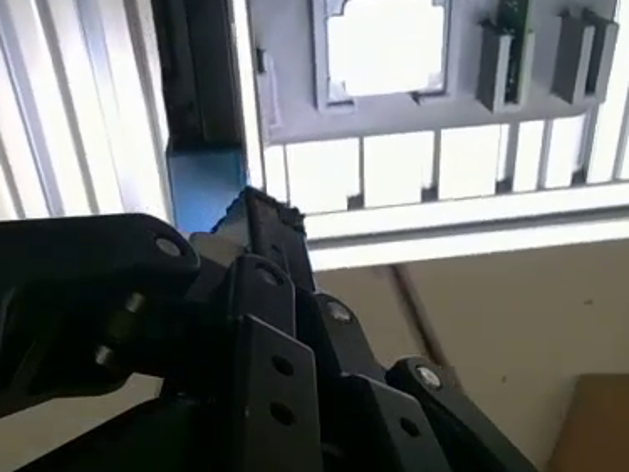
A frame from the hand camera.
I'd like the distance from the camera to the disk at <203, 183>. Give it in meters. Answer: 0.170 meters
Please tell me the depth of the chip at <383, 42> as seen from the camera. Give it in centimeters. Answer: 29.4 centimeters
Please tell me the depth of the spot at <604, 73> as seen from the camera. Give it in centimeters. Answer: 30.4 centimeters
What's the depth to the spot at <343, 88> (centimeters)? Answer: 30.4 centimeters
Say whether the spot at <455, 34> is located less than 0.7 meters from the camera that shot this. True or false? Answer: True
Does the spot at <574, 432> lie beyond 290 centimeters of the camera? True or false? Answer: False
